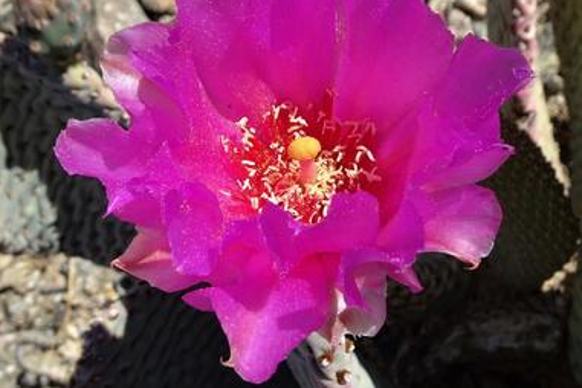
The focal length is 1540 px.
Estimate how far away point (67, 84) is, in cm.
32.8
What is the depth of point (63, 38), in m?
0.34
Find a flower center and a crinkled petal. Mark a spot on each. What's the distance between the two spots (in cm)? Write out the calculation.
Flower center: pixel (298, 161), depth ≈ 25.0 cm
Crinkled petal: pixel (390, 48), depth ≈ 23.8 cm
Offset across the image ≈ 2.3 cm
Depth offset = 25.0 - 23.8 = 1.2 cm
Total distance = √(offset across the image² + depth offset²) = √(2.3² + 1.2²) = 2.6 cm
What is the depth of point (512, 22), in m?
0.34
